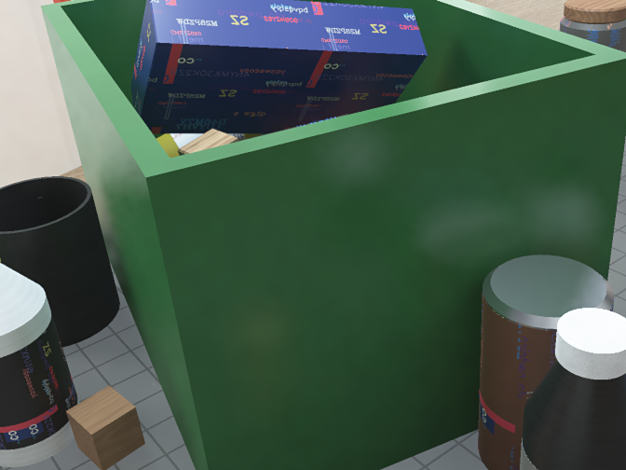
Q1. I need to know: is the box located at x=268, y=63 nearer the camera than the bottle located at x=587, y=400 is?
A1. No.

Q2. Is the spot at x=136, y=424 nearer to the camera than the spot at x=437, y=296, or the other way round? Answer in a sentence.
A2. When the spot at x=437, y=296 and the spot at x=136, y=424 are compared by distance to the camera, the closer is the spot at x=437, y=296.

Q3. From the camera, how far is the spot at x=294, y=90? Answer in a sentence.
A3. Seen from the camera, the spot at x=294, y=90 lies at a depth of 51.0 cm.

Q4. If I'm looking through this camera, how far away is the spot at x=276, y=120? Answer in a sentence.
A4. The distance between the lens and the spot at x=276, y=120 is 53.8 cm.

